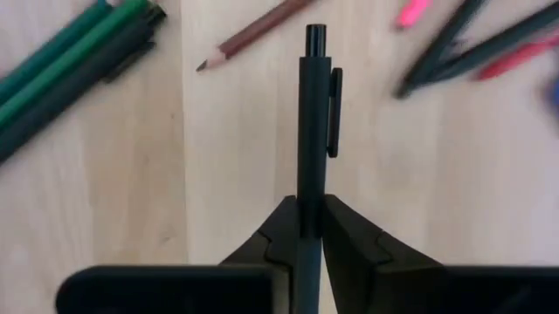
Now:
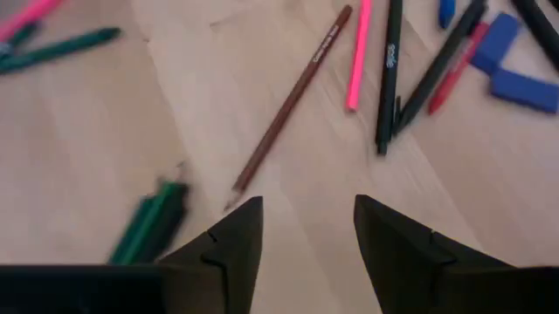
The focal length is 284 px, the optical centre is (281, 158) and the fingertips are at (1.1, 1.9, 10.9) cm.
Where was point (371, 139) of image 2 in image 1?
[400, 77]
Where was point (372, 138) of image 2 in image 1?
[401, 76]
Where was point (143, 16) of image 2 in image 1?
out of view
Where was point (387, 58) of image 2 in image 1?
out of view
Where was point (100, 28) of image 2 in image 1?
out of view
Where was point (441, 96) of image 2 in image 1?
[502, 66]
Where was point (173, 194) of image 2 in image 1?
[137, 14]
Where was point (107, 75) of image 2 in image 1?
out of view
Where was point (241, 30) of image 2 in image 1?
out of view
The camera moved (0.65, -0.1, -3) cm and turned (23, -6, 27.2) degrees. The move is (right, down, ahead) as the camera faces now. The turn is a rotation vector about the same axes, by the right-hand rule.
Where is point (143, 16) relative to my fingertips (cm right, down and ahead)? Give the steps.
Same point in image 1: out of view, so can't triangulate
Estimated depth ≈ 21.1 cm
Right of the camera ≈ -10.4 cm
Down from the camera ≈ -10.8 cm
From the fingertips = (right, down, depth) − fingertips = (-10.4, -10.8, 21.1) − (1.1, 1.9, 10.9) = (-11.5, -12.7, 10.2) cm
Between the fingers? no
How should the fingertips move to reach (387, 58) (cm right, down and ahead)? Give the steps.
Same point in image 1: out of view, so can't triangulate
Estimated depth ≈ 19.7 cm
Right of the camera = (x − centre x) × depth ÷ focal length = (387 − 281) × 19.7 ÷ 284 = 7.4 cm
Down from the camera = (y − centre y) × depth ÷ focal length = (58 − 158) × 19.7 ÷ 284 = -6.9 cm
From the fingertips = (right, down, depth) − fingertips = (7.4, -6.9, 19.7) − (1.1, 1.9, 10.9) = (6.3, -8.8, 8.8) cm
Between the fingers? no
